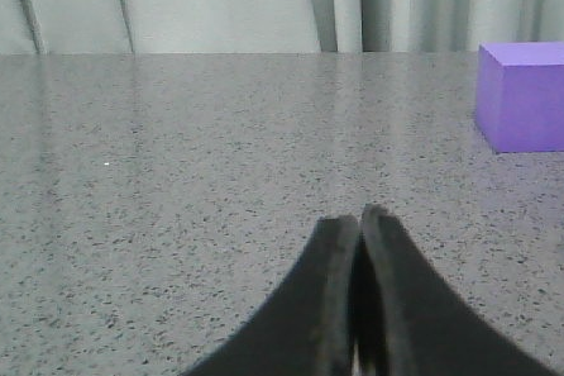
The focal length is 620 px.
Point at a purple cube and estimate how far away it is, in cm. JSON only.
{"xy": [536, 87], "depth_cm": 39.2}
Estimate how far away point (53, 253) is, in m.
0.298
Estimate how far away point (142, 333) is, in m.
0.243
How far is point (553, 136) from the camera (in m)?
0.404
